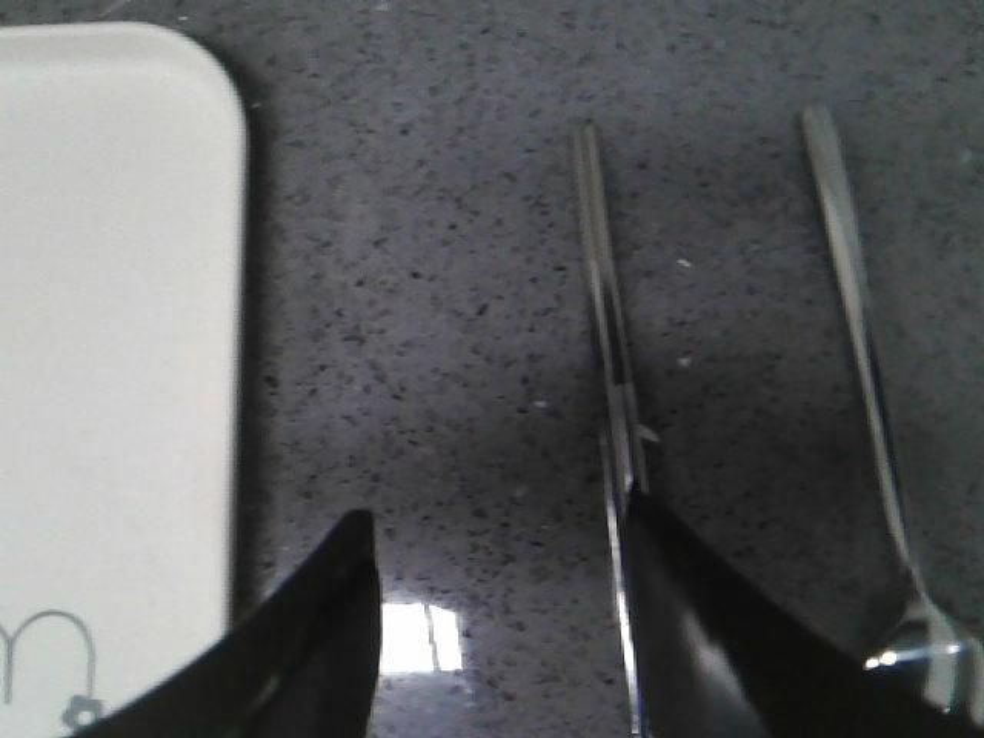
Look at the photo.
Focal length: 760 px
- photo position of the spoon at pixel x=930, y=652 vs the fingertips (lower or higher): lower
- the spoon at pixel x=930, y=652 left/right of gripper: right
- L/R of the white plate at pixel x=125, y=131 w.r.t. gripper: left
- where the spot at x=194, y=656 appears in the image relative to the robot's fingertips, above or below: below
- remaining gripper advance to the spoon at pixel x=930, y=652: 6.1 centimeters
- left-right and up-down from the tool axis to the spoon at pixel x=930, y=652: 11.2 centimeters to the right and 7.2 centimeters down
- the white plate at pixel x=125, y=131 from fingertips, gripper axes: 10.7 centimeters to the left, 5.3 centimeters up and 12.7 centimeters forward
